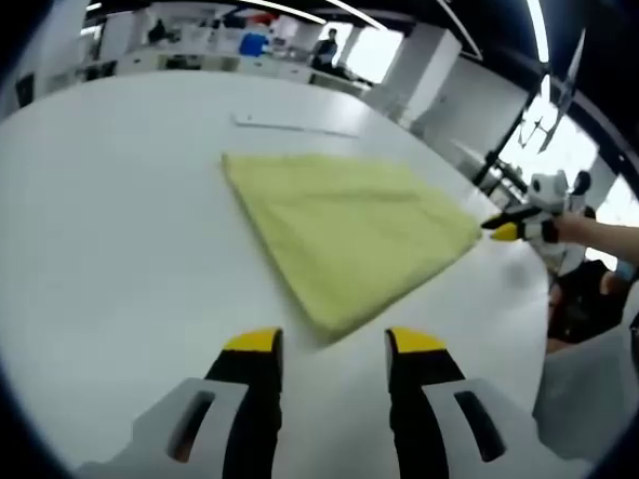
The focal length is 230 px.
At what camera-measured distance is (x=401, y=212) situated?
0.911ft

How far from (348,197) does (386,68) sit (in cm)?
520.8

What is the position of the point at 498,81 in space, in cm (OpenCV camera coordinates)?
(341.0, -303.8, 255.8)

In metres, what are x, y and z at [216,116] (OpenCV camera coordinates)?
(-0.177, -0.205, 0.319)

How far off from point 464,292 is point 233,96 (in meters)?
0.570

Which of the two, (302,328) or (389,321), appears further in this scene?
(389,321)

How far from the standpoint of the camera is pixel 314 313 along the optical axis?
0.478ft

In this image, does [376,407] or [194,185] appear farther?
[194,185]

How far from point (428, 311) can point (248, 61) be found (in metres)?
2.302

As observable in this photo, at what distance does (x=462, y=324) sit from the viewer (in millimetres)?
185

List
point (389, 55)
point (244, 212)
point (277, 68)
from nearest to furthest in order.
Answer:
point (244, 212) < point (277, 68) < point (389, 55)

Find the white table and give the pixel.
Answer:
(96, 228)

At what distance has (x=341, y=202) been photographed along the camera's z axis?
240 millimetres

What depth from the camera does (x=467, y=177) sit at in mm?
1755

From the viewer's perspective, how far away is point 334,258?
0.612 ft

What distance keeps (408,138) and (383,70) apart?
4.630 m

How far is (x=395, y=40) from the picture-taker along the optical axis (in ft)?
11.118

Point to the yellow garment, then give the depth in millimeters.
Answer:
(350, 223), 224 millimeters

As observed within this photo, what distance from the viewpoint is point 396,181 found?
34.4 centimetres
